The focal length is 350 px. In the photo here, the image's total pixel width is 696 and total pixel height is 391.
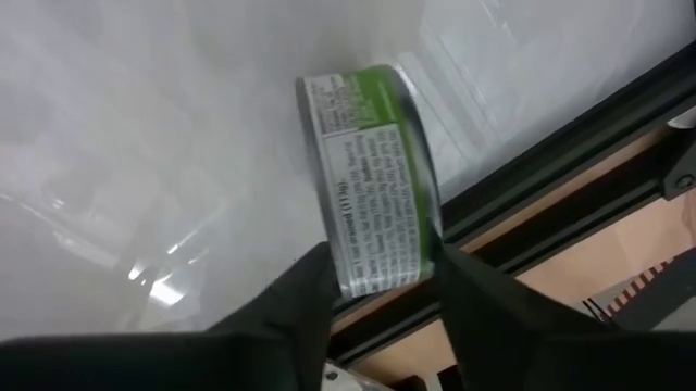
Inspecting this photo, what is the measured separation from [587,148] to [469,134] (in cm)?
6.1

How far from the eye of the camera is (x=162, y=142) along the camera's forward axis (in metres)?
0.167

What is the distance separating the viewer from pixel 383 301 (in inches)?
10.04

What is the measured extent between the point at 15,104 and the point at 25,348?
0.550 feet

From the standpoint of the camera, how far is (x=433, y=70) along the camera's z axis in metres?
0.161

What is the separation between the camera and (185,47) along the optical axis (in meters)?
0.143

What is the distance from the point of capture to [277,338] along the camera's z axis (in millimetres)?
50

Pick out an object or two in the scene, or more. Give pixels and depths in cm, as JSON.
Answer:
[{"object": "black frame rail", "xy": [544, 186], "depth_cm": 19.0}, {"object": "green-labelled tin", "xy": [373, 186], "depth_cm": 9.9}]

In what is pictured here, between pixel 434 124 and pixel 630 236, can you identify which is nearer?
pixel 434 124

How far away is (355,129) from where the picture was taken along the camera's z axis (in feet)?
0.329

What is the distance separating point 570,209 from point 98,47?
0.848 feet

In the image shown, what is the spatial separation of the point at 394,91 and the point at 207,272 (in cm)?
17.5

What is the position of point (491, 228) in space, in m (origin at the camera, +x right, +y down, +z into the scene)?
(0.082, 0.018, 0.205)

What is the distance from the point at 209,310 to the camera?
0.245 m

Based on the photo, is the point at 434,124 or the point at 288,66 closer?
the point at 288,66

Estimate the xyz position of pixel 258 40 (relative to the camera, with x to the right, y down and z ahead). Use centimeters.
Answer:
(-3.8, -6.5, 14.5)

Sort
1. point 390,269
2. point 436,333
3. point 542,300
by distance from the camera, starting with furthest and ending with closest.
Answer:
point 436,333 > point 390,269 > point 542,300

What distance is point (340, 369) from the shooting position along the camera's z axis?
10.52 inches
